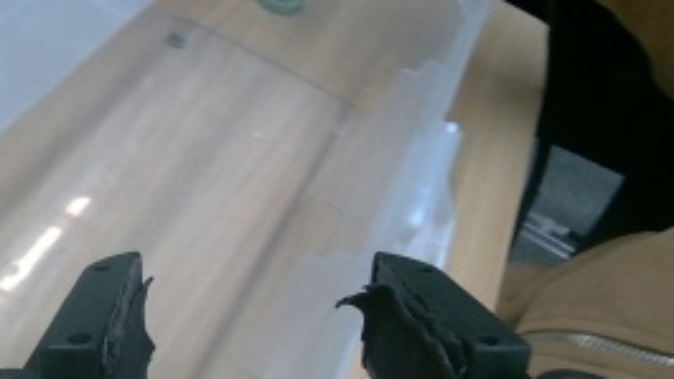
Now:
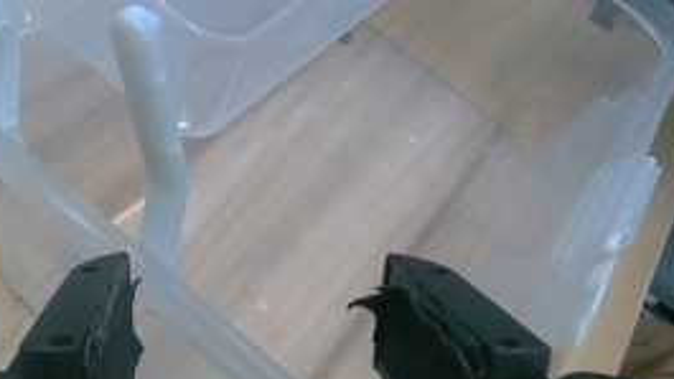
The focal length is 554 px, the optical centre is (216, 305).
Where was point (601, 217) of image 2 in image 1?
[404, 195]
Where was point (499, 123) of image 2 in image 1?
[346, 101]
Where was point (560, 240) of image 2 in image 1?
[372, 224]
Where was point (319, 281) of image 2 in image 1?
[174, 299]
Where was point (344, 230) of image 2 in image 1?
[196, 240]
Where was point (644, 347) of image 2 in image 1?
[515, 295]
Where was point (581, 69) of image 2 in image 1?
[421, 33]
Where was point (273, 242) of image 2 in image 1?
hidden
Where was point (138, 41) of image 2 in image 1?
out of view
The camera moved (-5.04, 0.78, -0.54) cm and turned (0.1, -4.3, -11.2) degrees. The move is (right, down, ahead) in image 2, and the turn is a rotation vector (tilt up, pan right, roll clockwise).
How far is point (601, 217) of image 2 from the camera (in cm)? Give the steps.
Match in image 1: (404, 195)
Lens distortion: small
Corrected for the turn = (404, 195) rotated by (-0.1, 4.3, 11.2) degrees = (470, 237)
Parallax in x = 470 − 601 = -131 px
Pixels from centre = 470 − 216 = 254 px
Depth = (focal length × move right − pixels from centre × move ahead) ÷ parallax = (554 × (-5.04) − 254 × (-0.54)) ÷ (-131) = (-2792.16 − (-137.16)) ÷ (-131) = -2655 ÷ (-131) = 20.3 cm
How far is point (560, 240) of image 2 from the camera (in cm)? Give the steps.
Match in image 1: (372, 224)
Lens distortion: small
Corrected for the turn = (372, 224) rotated by (-0.1, 4.3, 11.2) degrees = (431, 260)
Parallax in x = 431 − 560 = -129 px
Pixels from centre = 431 − 216 = 215 px
Depth = (focal length × move right − pixels from centre × move ahead) ÷ parallax = (554 × (-5.04) − 215 × (-0.54)) ÷ (-129) = (-2792.16 − (-116.1)) ÷ (-129) = -2676.06 ÷ (-129) = 20.7 cm
